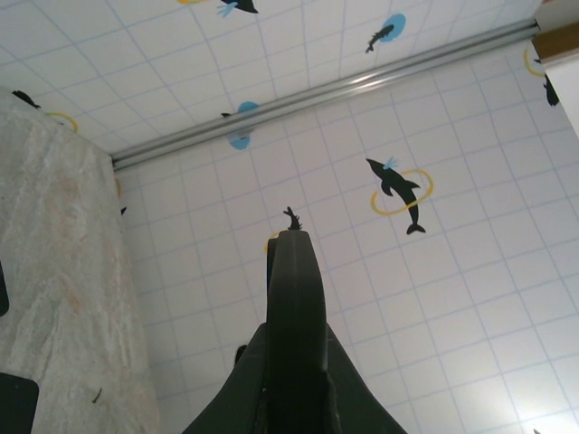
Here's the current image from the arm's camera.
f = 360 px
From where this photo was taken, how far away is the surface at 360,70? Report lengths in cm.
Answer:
74.9 cm
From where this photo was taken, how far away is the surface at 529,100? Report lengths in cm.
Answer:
74.6 cm
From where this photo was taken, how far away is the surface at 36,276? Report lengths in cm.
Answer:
44.6 cm
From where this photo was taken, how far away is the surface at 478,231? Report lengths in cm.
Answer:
70.7 cm
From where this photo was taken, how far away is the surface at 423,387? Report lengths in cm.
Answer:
66.3 cm
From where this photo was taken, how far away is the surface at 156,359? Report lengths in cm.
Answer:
71.4 cm
